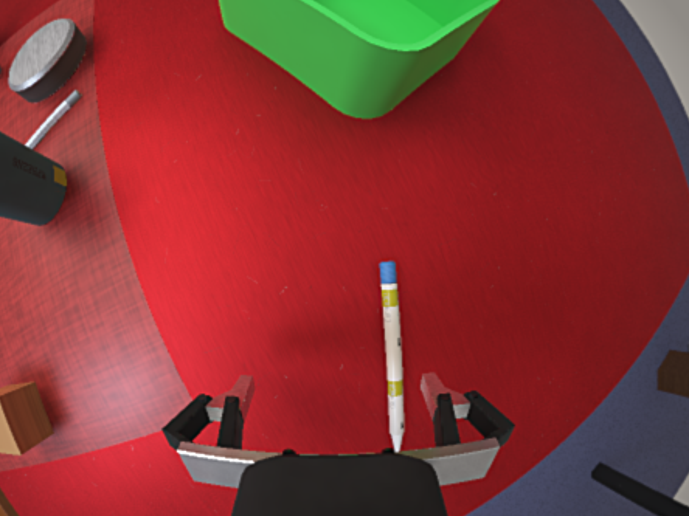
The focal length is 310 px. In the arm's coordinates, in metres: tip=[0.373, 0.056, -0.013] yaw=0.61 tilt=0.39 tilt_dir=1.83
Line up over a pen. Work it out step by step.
Pen: pixel (393, 350)
Going straight down, the gripper lands at: (328, 363)
Error right in the picture ~ 0.041 m
Error up in the picture ~ 0.008 m
Picture right, in the arm's axes = (cos(yaw), sin(yaw)) = (cos(0.61), sin(0.61)) = (0.820, 0.573)
Picture up, in the arm's axes = (-sin(yaw), cos(yaw)) = (-0.573, 0.820)
Move = error right * picture right + error up * picture up = 0.041 * (0.820, 0.573) + 0.008 * (-0.573, 0.820) = (0.029, 0.030) m
New position = tip + move = (0.373, 0.056) + (0.029, 0.030) = (0.402, 0.086) m
Distance to move = sqrt(0.029**2 + 0.030**2) = 0.042 m
Lined up before the move (within 0.02 m)? 0.042 >= 0.02, so no
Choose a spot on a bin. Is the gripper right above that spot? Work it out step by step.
Bin: pixel (346, 51)
Going straight down, the gripper lands at: (328, 363)
Error right in the picture ~ 0.005 m
Error up in the picture ~ 0.181 m
Picture right, in the arm's axes = (cos(yaw), sin(yaw)) = (cos(0.61), sin(0.61)) = (0.820, 0.573)
Picture up, in the arm's axes = (-sin(yaw), cos(yaw)) = (-0.573, 0.820)
Move = error right * picture right + error up * picture up = 0.005 * (0.820, 0.573) + 0.181 * (-0.573, 0.820) = (-0.100, 0.151) m
New position = tip + move = (0.373, 0.056) + (-0.100, 0.151) = (0.273, 0.207) m
Distance to move = sqrt((-0.100)**2 + 0.151**2) = 0.181 m
Lined up (within 0.02 m)? 0.181 >= 0.02, so no
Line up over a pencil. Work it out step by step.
Pencil: pixel (53, 120)
Going straight down, the gripper lands at: (328, 363)
Error right in the picture ~ -0.236 m
Error up in the picture ~ 0.190 m
Picture right, in the arm's axes = (cos(yaw), sin(yaw)) = (cos(0.61), sin(0.61)) = (0.820, 0.573)
Picture up, in the arm's axes = (-sin(yaw), cos(yaw)) = (-0.573, 0.820)
Move = error right * picture right + error up * picture up = -0.236 * (0.820, 0.573) + 0.190 * (-0.573, 0.820) = (-0.302, 0.021) m
New position = tip + move = (0.373, 0.056) + (-0.302, 0.021) = (0.071, 0.077) m
Distance to move = sqrt((-0.302)**2 + 0.021**2) = 0.303 m
Lined up before the move (within 0.02 m)? 0.303 >= 0.02, so no
